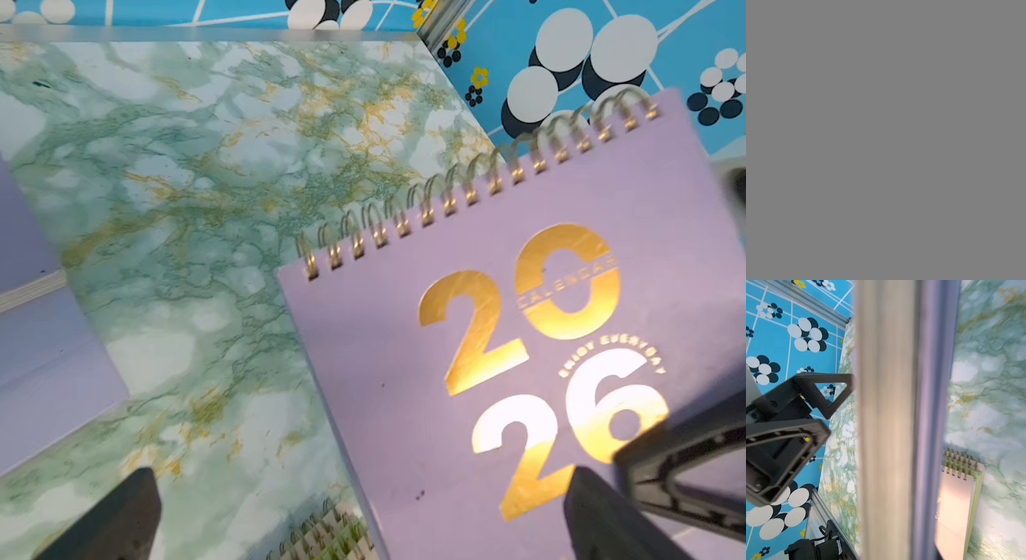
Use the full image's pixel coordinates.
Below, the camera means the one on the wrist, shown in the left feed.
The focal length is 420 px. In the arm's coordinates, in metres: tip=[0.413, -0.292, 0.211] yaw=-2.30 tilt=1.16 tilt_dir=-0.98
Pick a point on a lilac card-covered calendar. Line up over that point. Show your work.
Lilac card-covered calendar: pixel (382, 385)
Going straight down, the gripper lands at: (175, 540)
Error right in the picture ≈ 0.027 m
Error up in the picture ≈ 0.035 m
Picture right, in the arm's axes = (cos(yaw), sin(yaw)) = (cos(-2.30), sin(-2.30)) = (-0.666, -0.746)
Picture up, in the arm's axes = (-sin(yaw), cos(yaw)) = (0.746, -0.666)
Move = error right × picture right + error up × picture up = 0.027 × (-0.666, -0.746) + 0.035 × (0.746, -0.666) = (0.008, -0.043) m
Goal = tip + move = (0.413, -0.292) + (0.008, -0.043) = (0.421, -0.335) m
Length of the move = √(0.008² + (-0.043)²) = 0.044 m
Lined up to begin with (within 0.02 m)? 0.044 ≥ 0.02, so no
